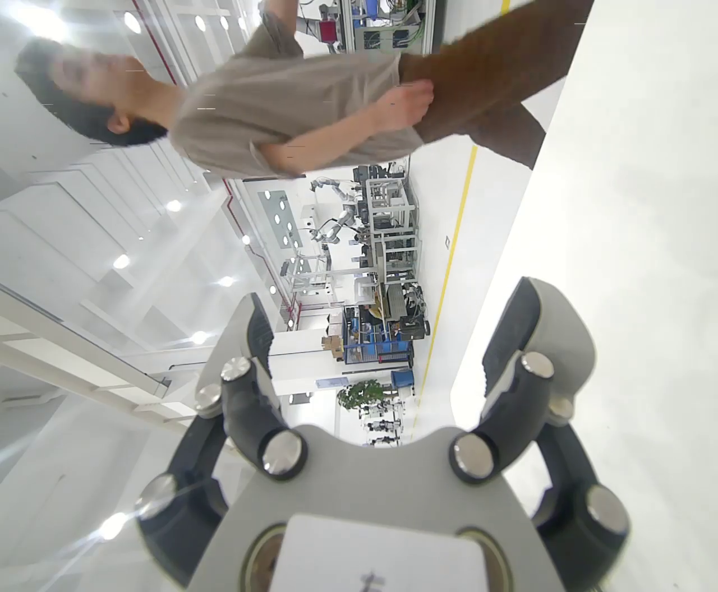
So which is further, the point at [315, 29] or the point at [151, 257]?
the point at [151, 257]
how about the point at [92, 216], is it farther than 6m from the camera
no
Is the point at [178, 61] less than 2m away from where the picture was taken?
no
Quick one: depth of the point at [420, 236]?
approximately 3.99m
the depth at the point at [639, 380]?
approximately 0.21m
